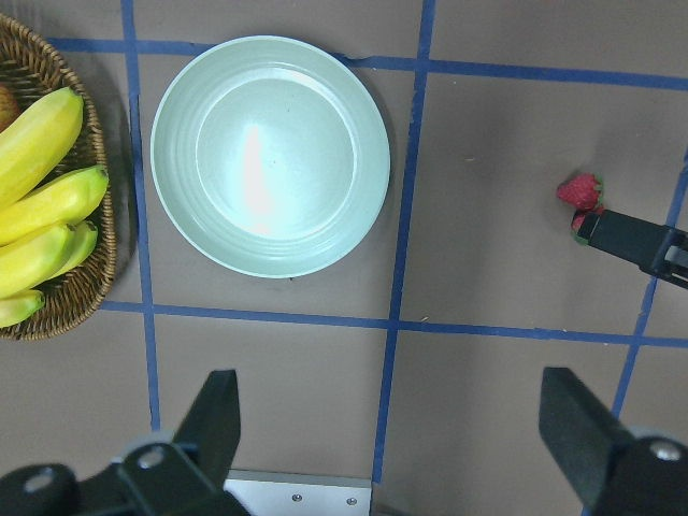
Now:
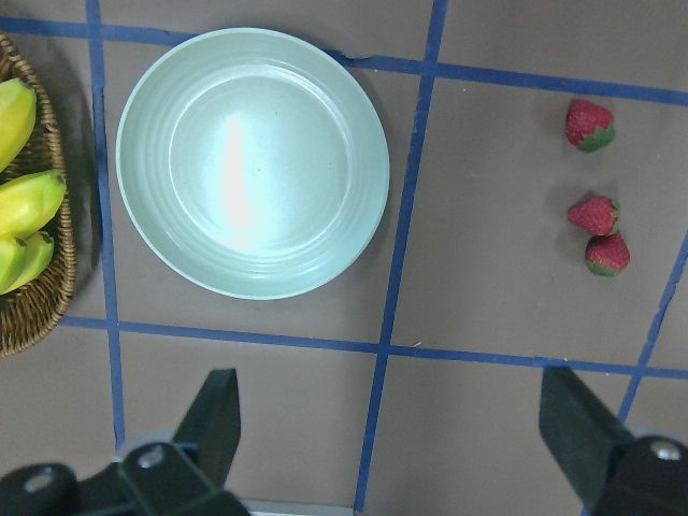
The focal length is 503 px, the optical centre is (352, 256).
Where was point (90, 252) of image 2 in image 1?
[128, 242]
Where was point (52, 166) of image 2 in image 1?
[96, 162]
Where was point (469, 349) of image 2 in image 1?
[472, 323]
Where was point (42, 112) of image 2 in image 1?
[88, 116]
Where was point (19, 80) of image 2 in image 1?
[69, 88]
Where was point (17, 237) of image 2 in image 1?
[68, 223]
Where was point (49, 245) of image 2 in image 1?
[94, 232]
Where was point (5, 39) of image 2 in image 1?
[57, 54]
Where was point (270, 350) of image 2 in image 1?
[289, 328]
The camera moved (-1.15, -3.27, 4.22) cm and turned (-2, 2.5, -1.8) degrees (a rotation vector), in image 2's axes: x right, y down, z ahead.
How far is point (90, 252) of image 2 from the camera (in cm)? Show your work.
In image 1: (128, 242)
Lens distortion: small
With the camera's turn undone = (128, 242) rotated by (2, -2.5, 1.8) degrees = (102, 216)
Parallax in y = 216 − 252 = -36 px
Pixels from centre = 216 − 256 = -40 px
Depth = (focal length × move down − pixels from centre × move ahead) / parallax = (503 × (-3.27) − (-40) × 4.22) / (-36) = (-1644.81 − (-168.8)) / (-36) = -1476.01 / (-36) = 41.0 cm
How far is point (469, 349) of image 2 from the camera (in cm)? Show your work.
In image 1: (472, 323)
Lens distortion: small
With the camera's turn undone = (472, 323) rotated by (2, -2.5, 1.8) degrees = (447, 308)
Parallax in y = 308 − 349 = -41 px
Pixels from centre = 308 − 256 = 52 px
Depth = (focal length × move down − pixels from centre × move ahead) / parallax = (503 × (-3.27) − 52 × 4.22) / (-41) = (-1644.81 − 219.44) / (-41) = -1864.25 / (-41) = 45.5 cm
